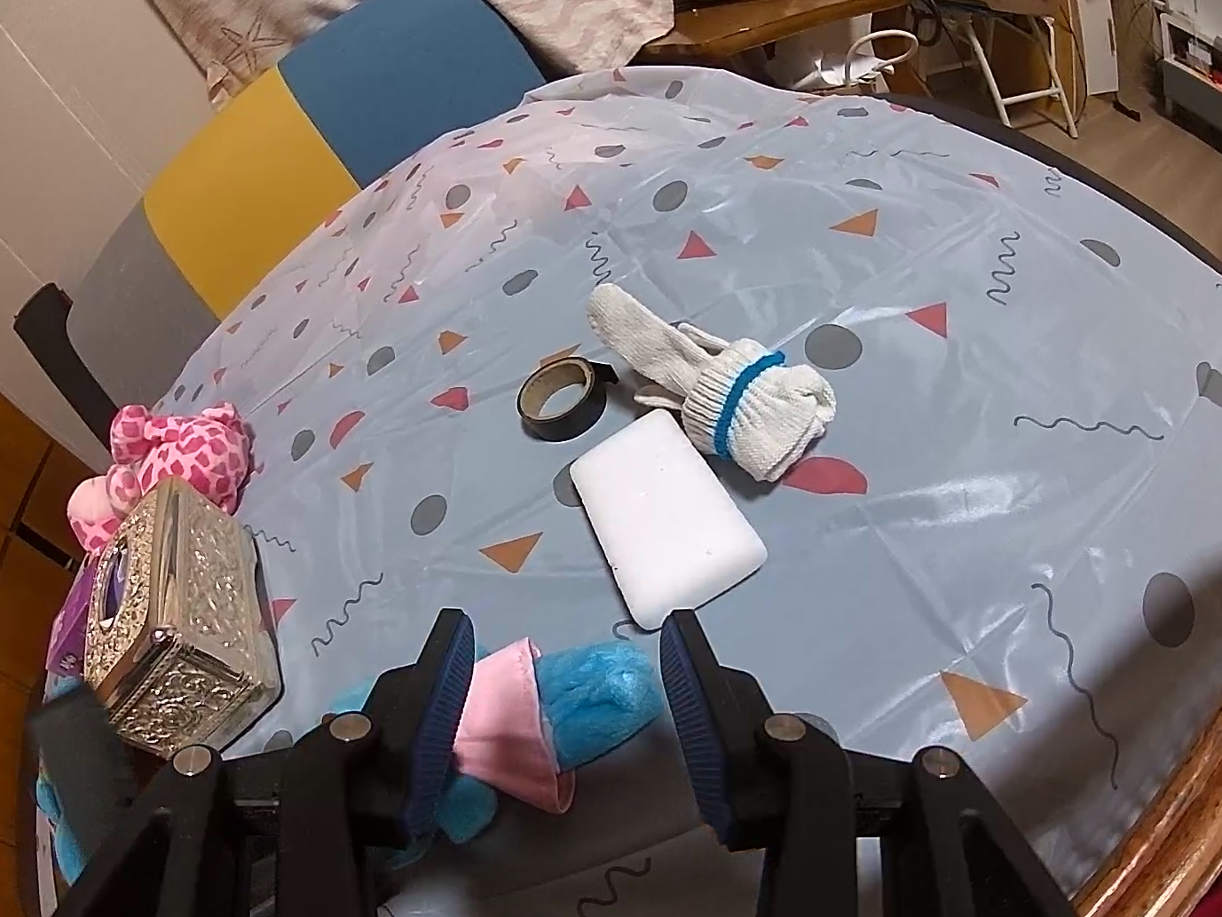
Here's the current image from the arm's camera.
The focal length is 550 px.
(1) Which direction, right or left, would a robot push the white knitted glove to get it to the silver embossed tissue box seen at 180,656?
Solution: left
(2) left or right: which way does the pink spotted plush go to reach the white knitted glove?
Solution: right
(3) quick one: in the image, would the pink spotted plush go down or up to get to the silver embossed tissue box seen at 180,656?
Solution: down
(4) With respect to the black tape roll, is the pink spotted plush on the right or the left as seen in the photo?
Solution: left
